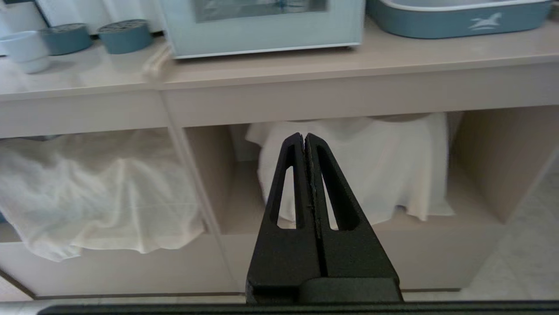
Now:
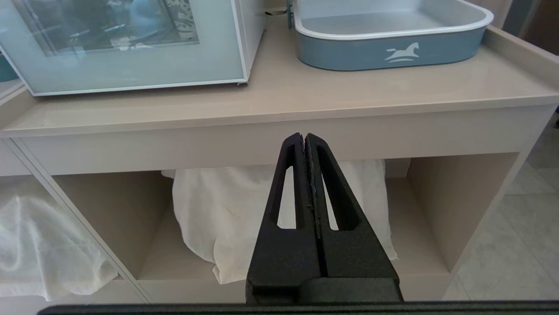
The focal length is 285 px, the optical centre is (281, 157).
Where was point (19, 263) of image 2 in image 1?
[116, 220]
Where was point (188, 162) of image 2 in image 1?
[306, 112]
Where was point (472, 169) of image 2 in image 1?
[529, 127]
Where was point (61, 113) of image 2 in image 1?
[204, 70]
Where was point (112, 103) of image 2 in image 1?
[244, 63]
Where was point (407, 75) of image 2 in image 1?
[487, 40]
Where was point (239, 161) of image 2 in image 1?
[349, 111]
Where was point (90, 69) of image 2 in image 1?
[229, 34]
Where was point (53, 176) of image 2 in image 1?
[184, 128]
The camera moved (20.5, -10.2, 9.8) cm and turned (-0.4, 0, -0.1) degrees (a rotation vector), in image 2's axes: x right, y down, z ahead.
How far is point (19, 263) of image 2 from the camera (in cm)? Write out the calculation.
Match in image 1: (116, 220)
Lens distortion: small
Corrected for the turn = (116, 220) rotated by (0.4, 0, 0.1) degrees = (116, 218)
Disparity in x = 116 - 19 = 97 px
Pixels from centre = 116 - 281 = -165 px
Depth = (focal length × move right - pixels from centre × move ahead) / disparity = (285 × 20.5 - (-165) × 9.8) / 97 = (5842.5 - (-1617)) / 97 = 7459.5 / 97 = 76.9 cm
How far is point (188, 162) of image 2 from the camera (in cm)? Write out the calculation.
Match in image 1: (306, 112)
Lens distortion: small
Corrected for the turn = (306, 112) rotated by (0.4, 0, 0.1) degrees = (306, 110)
Disparity in x = 306 - 188 = 118 px
Pixels from centre = 306 - 281 = 25 px
Depth = (focal length × move right - pixels from centre × move ahead) / disparity = (285 × 20.5 - 25 × 9.8) / 118 = (5842.5 - 245) / 118 = 5597.5 / 118 = 47.4 cm
